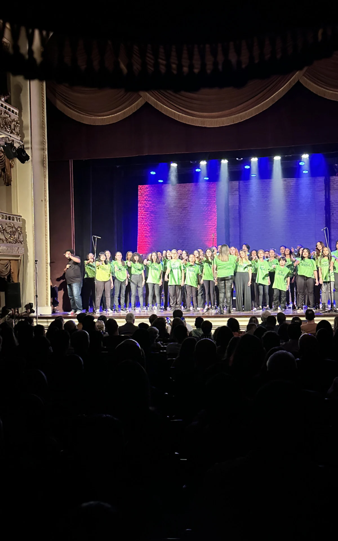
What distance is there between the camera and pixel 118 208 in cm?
1504

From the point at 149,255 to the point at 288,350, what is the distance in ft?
27.1

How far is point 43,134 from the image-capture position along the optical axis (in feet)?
41.6

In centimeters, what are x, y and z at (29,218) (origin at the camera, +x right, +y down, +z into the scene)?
(-340, -126, 1226)

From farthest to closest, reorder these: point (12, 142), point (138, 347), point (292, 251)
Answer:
point (292, 251) → point (12, 142) → point (138, 347)

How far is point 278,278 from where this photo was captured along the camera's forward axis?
1186cm

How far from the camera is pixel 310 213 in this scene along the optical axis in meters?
15.5

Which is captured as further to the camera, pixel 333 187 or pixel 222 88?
pixel 333 187

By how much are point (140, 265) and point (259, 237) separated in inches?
196

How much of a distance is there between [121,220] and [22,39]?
5551 millimetres

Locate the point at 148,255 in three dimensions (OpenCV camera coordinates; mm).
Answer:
(-541, -387, 13164)

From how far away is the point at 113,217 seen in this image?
48.0 feet

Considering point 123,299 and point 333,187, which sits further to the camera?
point 333,187

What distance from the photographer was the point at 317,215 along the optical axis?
1545cm

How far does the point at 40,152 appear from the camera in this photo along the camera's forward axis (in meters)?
12.7

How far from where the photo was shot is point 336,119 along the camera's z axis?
37.5 ft

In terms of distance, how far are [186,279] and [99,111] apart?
4.53 m

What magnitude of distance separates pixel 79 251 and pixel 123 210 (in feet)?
7.73

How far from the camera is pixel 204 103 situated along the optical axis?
11688 mm

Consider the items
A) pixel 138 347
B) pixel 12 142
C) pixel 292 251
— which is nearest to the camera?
pixel 138 347

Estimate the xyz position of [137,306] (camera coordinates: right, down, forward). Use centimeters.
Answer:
(-92, 104, 1470)

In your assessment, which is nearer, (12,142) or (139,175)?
(12,142)

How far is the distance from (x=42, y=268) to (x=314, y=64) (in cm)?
790
